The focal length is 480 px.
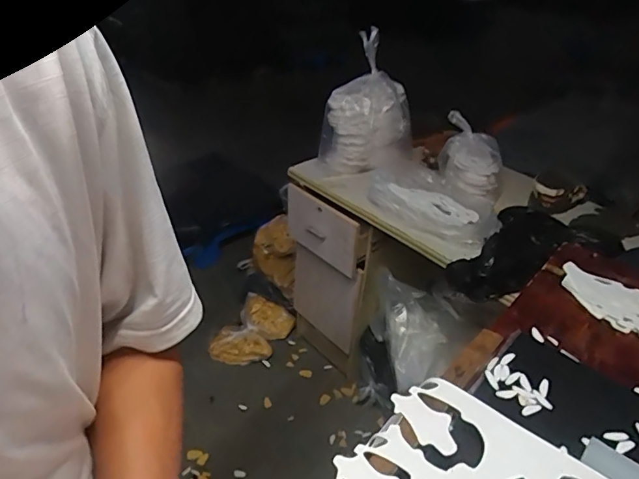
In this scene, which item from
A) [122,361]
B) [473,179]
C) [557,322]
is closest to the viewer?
[122,361]

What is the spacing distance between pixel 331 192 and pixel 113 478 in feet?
3.59

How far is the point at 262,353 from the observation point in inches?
70.48

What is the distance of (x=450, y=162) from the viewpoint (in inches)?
54.42

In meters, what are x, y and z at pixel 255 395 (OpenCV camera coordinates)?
(-0.226, 0.548, 1.688)

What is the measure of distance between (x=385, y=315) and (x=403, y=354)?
4.92 inches

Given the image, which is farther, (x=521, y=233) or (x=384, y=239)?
(x=384, y=239)

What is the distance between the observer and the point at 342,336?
5.477 feet

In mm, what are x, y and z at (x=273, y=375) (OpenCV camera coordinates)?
(-168, 504, 1776)

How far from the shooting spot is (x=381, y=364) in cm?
154.8

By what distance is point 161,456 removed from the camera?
0.36 m

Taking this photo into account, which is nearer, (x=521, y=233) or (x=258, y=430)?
(x=521, y=233)

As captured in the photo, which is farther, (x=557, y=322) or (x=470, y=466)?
(x=557, y=322)

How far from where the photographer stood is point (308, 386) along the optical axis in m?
1.73

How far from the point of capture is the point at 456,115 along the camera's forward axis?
4.485 ft

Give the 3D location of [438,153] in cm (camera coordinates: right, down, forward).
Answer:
(36.6, -26.4, 148.2)

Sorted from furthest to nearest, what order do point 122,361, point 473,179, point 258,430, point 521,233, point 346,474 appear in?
point 258,430
point 473,179
point 521,233
point 346,474
point 122,361

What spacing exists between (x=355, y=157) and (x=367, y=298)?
437 mm

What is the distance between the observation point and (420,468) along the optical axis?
53.3 centimetres

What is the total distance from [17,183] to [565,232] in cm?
112.3

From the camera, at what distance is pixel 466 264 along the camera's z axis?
1063 mm

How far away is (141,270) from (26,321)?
128 millimetres

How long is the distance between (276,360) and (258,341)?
0.326ft
